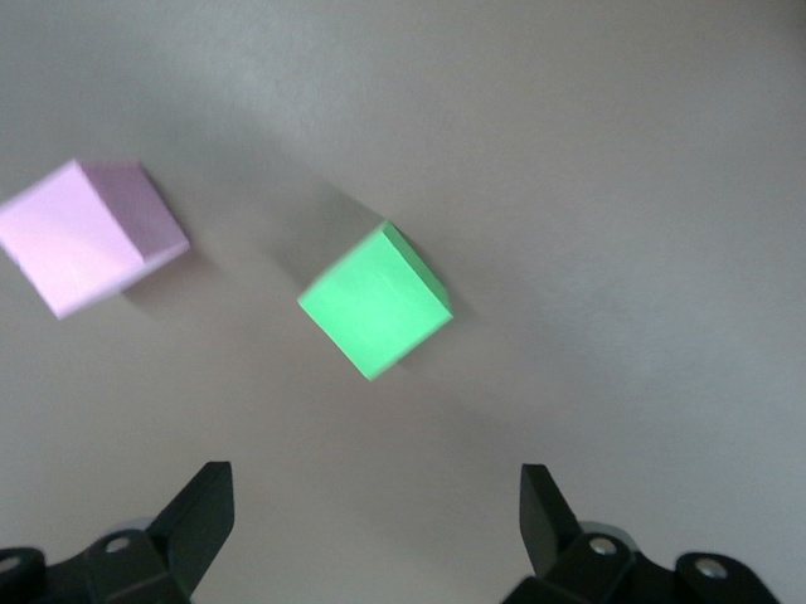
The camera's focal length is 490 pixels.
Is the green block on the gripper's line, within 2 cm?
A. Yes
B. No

B

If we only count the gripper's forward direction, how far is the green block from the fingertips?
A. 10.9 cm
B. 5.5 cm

A

